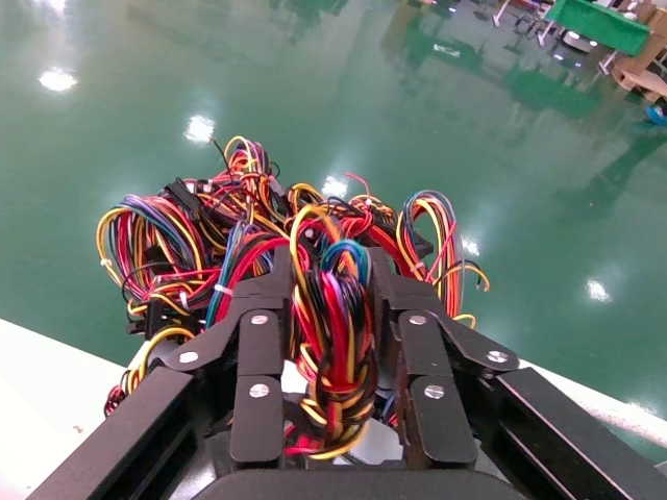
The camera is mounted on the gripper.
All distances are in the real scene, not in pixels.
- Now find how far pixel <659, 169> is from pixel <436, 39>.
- 1.97 m
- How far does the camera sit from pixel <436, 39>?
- 3.91 m
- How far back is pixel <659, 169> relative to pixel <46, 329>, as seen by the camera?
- 2.19 m
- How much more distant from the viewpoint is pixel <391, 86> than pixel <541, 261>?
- 0.81 m
